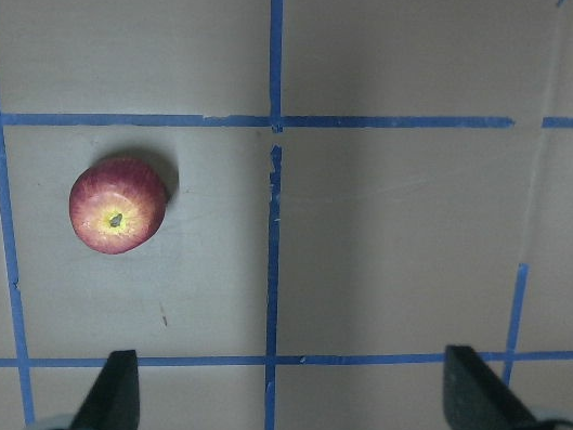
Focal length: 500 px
Query: Would a 20 cm slot accommodate the red apple at (117, 204) widthwise? Reply YES or NO.
Result: YES
